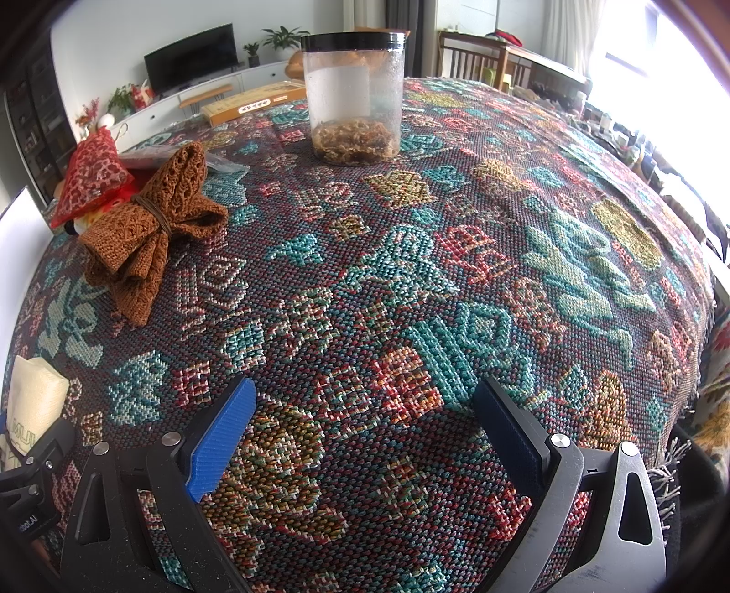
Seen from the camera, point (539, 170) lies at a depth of 23.6 cm.
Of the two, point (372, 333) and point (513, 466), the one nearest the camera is point (513, 466).
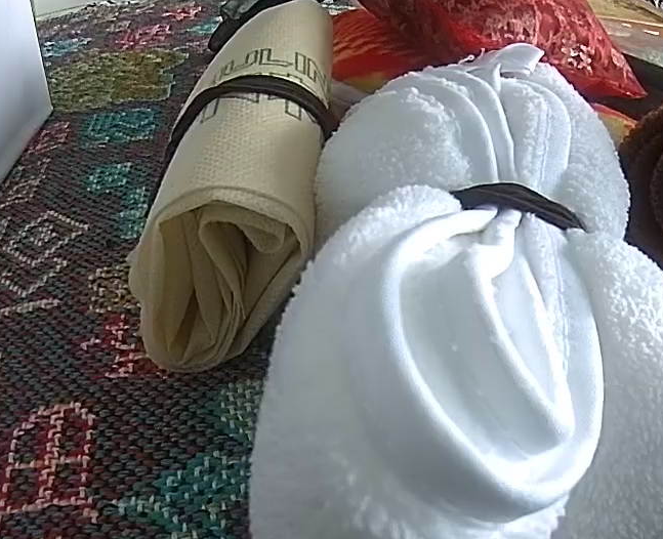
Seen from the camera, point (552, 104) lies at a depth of 13.3 cm.
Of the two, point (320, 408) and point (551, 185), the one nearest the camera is point (320, 408).
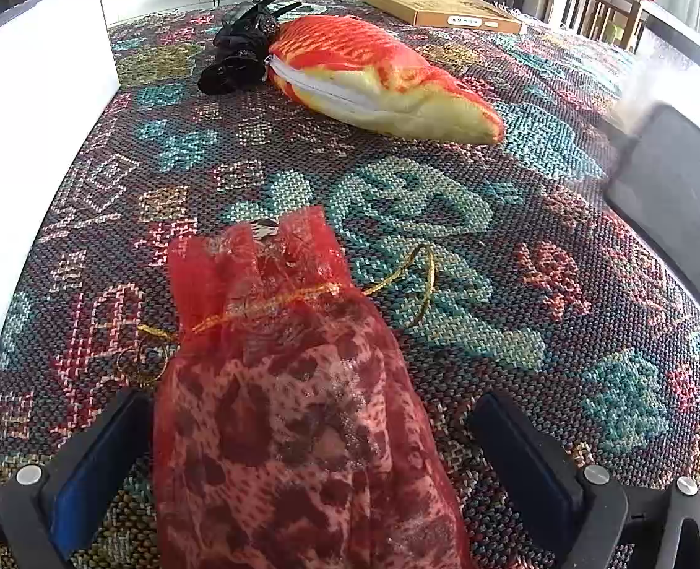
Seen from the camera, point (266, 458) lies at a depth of 6.7 cm.
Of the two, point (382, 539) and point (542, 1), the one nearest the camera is point (382, 539).
